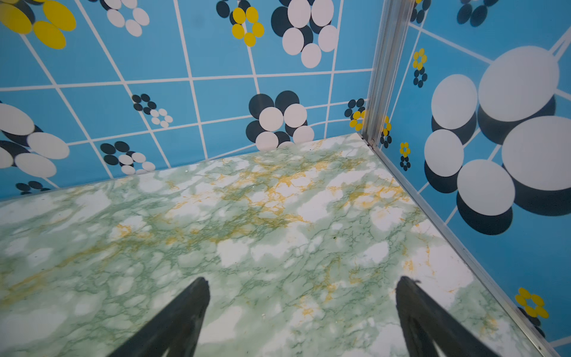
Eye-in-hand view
distance camera the spot at pixel [407, 42]
Reply in plain English.
The spot at pixel [407, 42] sits about 38.2 centimeters away.

From the camera, how far is the spot at pixel [336, 324]? Reply in plain English.
Maybe 22.5 centimeters.

Work out how far the spot at pixel [336, 324] is from the spot at pixel [407, 42]. Reply in plain English.
roughly 45.6 centimeters

How much farther away does the spot at pixel [342, 91] sit than the spot at pixel [135, 338]? Reply in plain English.
39.2 centimeters behind.

Between the spot at pixel [135, 338] and the spot at pixel [342, 91], how far is it? Reply in plain English.
47.6 centimeters

depth from camera for the spot at pixel [292, 334]
Reply in plain English.
22.0 centimeters.

Depth to the spot at pixel [514, 43], please. Reply in plain English.
It's about 23.2 centimeters away.

How far from the camera would you say the spot at pixel [536, 76] is? Reply in plain English.
It's 21.8 centimeters away.

